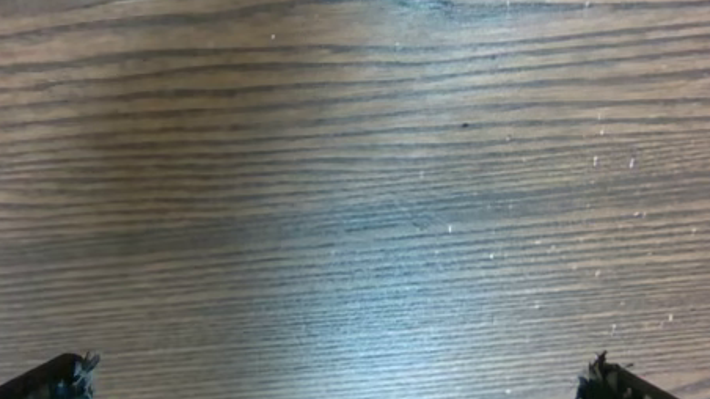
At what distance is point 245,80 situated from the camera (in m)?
0.159

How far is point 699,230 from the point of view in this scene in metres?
0.186

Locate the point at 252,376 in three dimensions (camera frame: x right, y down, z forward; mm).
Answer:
(-41, 70, 201)

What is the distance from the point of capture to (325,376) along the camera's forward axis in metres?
0.203

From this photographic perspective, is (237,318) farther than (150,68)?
Yes

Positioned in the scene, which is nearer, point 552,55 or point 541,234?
point 552,55

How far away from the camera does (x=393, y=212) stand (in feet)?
0.583

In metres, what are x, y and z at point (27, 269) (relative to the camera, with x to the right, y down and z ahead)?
(-0.118, 0.025, 0.180)

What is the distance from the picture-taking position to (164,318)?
0.622 feet

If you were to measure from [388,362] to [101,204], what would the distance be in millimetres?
122

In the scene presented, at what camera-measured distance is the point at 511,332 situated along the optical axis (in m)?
0.199

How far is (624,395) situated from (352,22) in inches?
4.71

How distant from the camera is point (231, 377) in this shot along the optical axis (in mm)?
201

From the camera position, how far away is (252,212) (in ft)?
0.575

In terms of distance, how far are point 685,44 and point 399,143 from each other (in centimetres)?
9.4

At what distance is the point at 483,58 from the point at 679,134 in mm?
73

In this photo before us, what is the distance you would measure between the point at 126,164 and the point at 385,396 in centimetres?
13.4

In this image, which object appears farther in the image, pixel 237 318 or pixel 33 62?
pixel 237 318

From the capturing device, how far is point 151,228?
0.176m

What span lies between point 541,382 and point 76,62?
0.680ft

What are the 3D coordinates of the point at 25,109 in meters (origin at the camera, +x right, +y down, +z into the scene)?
(-0.104, -0.029, 0.159)
